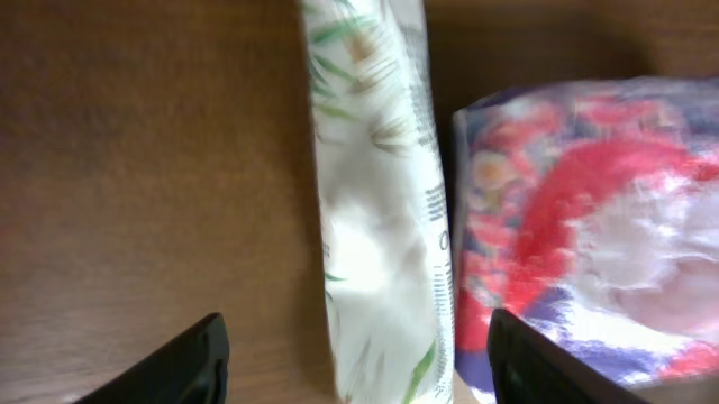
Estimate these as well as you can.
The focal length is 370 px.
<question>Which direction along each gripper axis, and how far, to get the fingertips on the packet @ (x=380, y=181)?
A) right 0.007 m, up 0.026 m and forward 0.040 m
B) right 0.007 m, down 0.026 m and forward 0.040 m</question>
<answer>A</answer>
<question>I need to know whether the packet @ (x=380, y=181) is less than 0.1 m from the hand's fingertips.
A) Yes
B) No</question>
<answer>A</answer>
